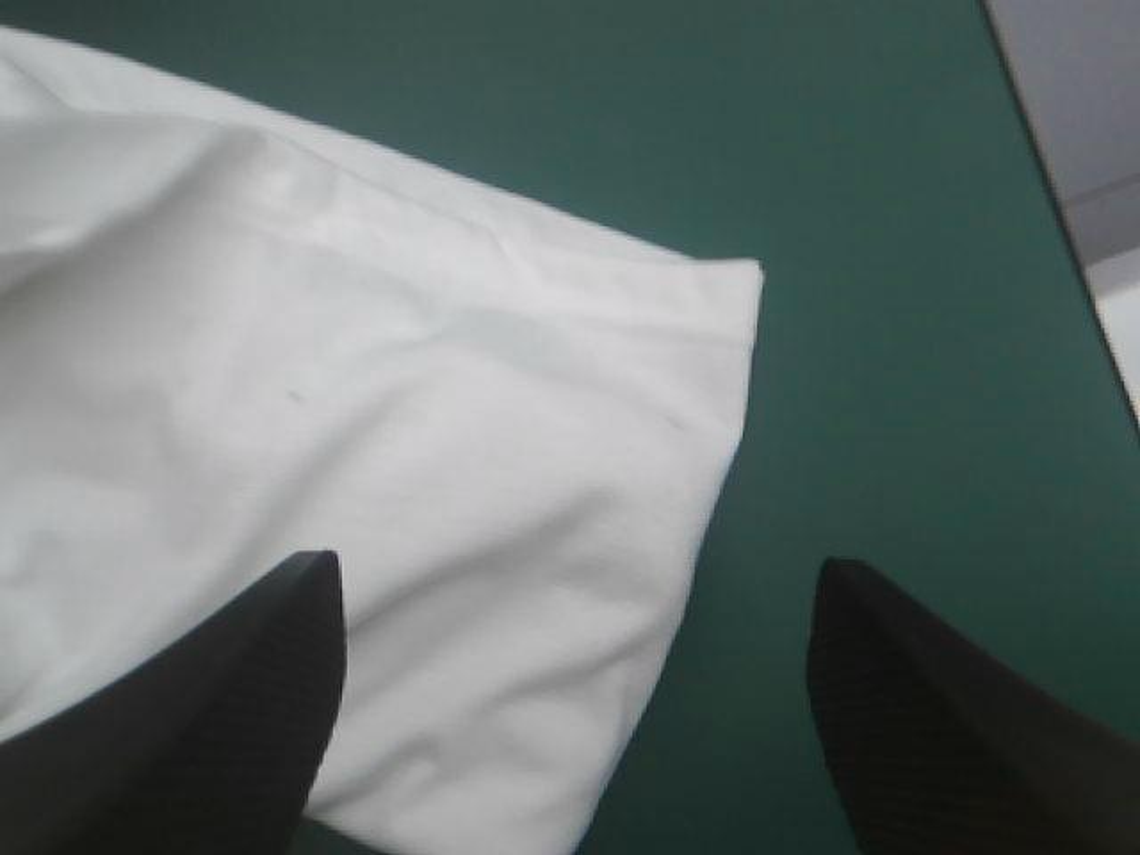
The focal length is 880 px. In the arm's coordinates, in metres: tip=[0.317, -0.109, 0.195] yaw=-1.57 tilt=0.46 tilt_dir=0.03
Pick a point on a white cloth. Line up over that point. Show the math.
White cloth: pixel (358, 394)
Spot straight below the gripper: (575, 544)
Offset right in the image ≈ -0.060 m
Offset up in the image ≈ 0.039 m
Image right, in the arm's axes = (cos(yaw), sin(yaw)) = (cos(-1.57), sin(-1.57)) = (0.001, -1.000)
Image up, in the arm's axes = (-sin(yaw), cos(yaw)) = (1.000, 0.001)
Move = offset right × image right + offset up × image up = -0.060 × (0.001, -1.000) + 0.039 × (1.000, 0.001) = (0.039, 0.060) m
Target = tip + move = (0.317, -0.109) + (0.039, 0.060) = (0.356, -0.049) m
Distance to move = √(0.039² + 0.060²) = 0.072 m
Lined up before the move (within 0.02 m)? 0.072 ≥ 0.02, so no
